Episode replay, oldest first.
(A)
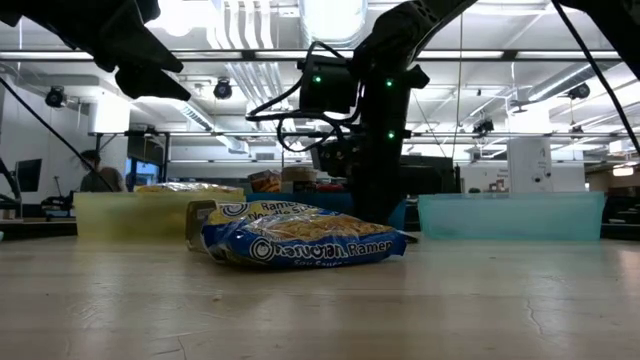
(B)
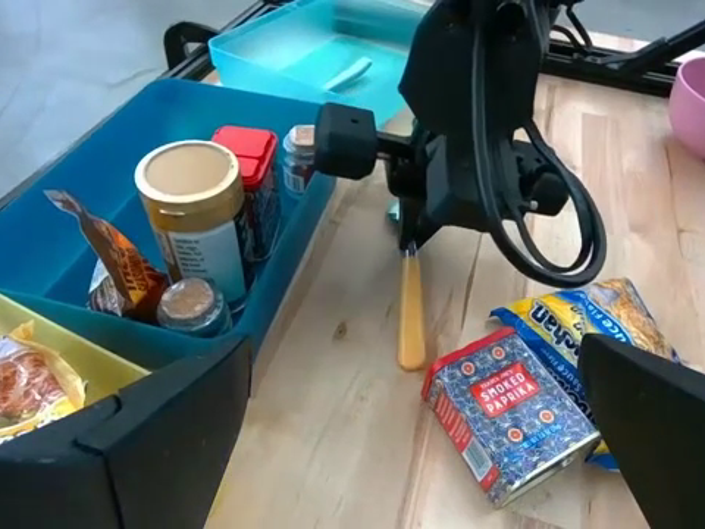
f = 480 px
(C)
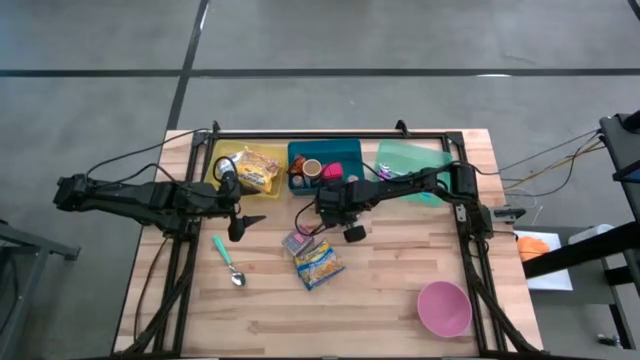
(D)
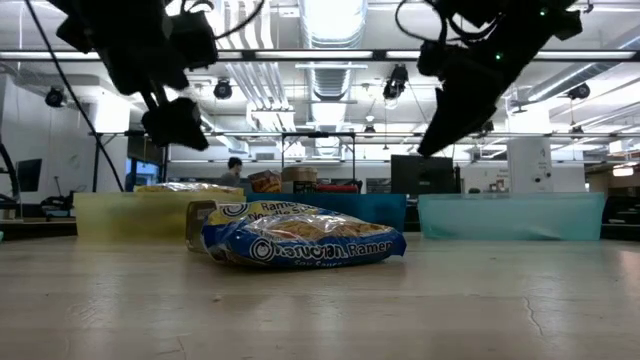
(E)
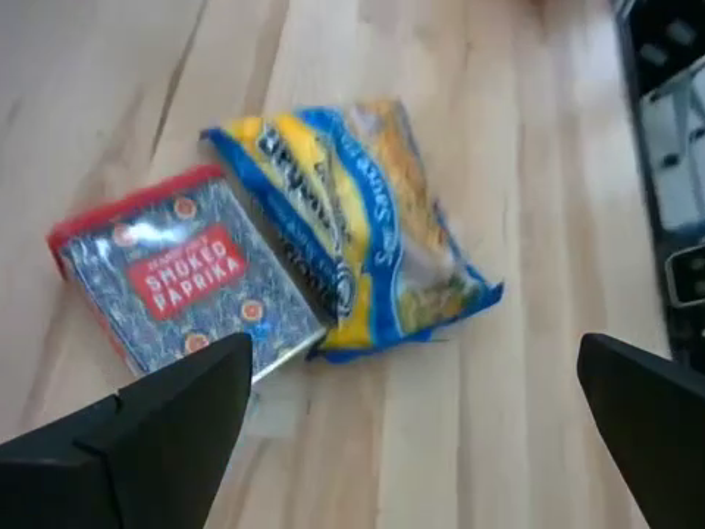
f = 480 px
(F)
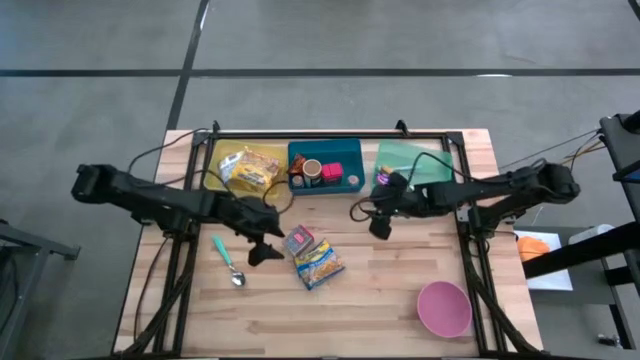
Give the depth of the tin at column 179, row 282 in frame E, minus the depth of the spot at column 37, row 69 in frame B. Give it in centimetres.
-230 cm

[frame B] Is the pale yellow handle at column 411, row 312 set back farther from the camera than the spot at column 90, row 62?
no

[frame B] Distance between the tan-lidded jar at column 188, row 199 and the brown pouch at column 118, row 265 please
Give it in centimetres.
5 cm

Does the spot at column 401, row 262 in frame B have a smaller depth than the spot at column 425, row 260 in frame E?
no

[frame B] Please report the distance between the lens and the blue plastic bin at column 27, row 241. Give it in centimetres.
34 cm

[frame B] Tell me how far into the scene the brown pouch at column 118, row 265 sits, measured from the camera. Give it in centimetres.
26 cm

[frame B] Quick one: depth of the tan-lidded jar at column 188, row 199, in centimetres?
27 cm

